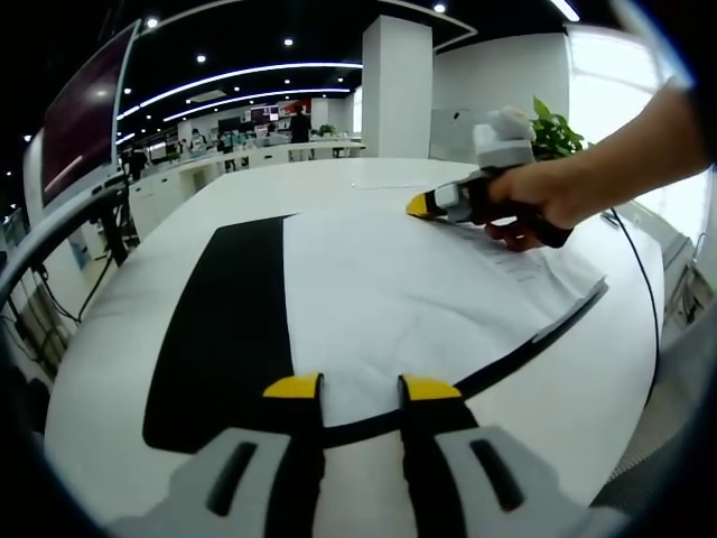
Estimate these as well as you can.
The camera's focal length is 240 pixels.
Q1. Is the spot at column 264, row 101 less than 12000 mm out from the lens?
A1. Yep.

Q2. Tell me the distance from the camera to the spot at column 436, row 107. Roughly is fine.
A2. 2948 mm.

Q3. In three-dimensional space, how far apart are the spot at column 501, row 341 and the spot at column 436, row 107? Roughly is fine.
A3. 3985 mm.

